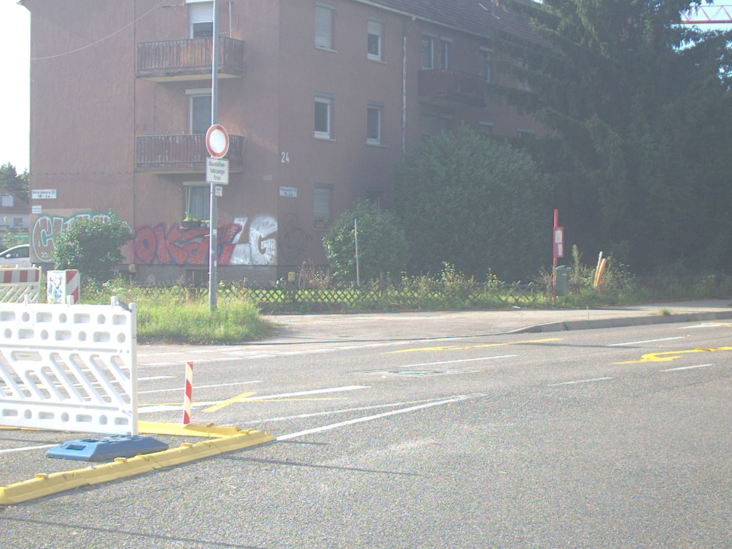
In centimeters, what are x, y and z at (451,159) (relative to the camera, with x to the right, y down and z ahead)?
(261, -349, 4999)

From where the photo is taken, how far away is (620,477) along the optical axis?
11311 millimetres

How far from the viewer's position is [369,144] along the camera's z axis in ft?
171

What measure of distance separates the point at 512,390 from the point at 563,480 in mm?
6904

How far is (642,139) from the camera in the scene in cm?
5336

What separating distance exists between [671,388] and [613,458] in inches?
257

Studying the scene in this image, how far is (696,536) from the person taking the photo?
8.83 m

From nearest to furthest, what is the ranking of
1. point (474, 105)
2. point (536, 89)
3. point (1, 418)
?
point (1, 418) → point (474, 105) → point (536, 89)

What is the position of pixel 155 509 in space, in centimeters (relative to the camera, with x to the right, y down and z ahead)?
(-122, 135, 941)

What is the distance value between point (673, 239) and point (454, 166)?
26.9 feet

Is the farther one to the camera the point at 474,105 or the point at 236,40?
the point at 474,105

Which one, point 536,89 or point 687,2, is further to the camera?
point 536,89

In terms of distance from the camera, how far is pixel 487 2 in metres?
65.6

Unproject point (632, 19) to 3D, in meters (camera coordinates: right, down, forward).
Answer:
(8.72, -8.28, 53.62)

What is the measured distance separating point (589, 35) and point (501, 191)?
7.55 metres

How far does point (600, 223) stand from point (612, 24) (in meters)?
6.50

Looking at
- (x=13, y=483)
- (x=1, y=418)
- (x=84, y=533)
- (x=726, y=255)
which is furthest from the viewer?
(x=726, y=255)

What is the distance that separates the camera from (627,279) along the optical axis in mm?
42653

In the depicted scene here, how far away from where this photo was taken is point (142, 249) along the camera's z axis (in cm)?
5076

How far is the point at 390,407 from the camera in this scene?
16.0 metres

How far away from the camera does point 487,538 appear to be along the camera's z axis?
872cm

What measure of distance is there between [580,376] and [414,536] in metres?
11.9

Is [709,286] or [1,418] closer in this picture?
[1,418]
